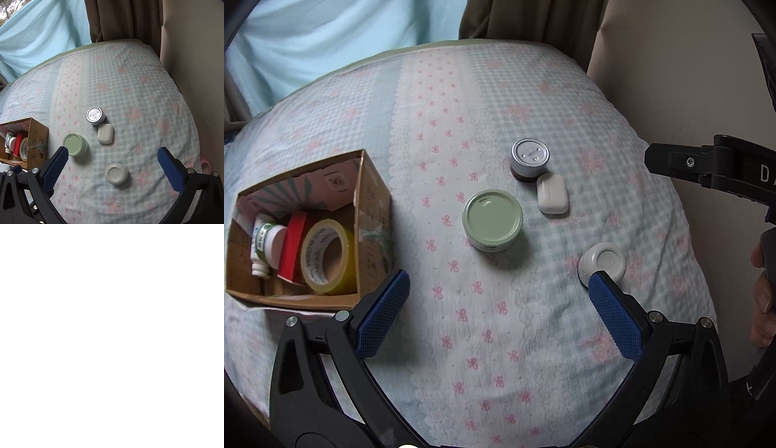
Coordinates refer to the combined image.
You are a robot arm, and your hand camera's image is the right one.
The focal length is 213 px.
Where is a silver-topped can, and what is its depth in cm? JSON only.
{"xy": [530, 159], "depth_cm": 27.8}
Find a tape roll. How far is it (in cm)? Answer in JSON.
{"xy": [323, 259], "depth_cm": 22.2}
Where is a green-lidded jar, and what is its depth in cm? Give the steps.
Position in the image: (492, 219)
Edge pixels: (462, 221), (522, 221)
Apparent span = 522 - 462 = 60 px
Actual span ≈ 6.8 cm
Distance = focal length · actual span / apparent span = 213 · 6.8 / 60 = 24.1 cm
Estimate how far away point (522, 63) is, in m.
0.45
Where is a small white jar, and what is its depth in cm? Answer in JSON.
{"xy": [603, 261], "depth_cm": 21.6}
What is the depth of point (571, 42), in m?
0.58
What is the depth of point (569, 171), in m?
0.32
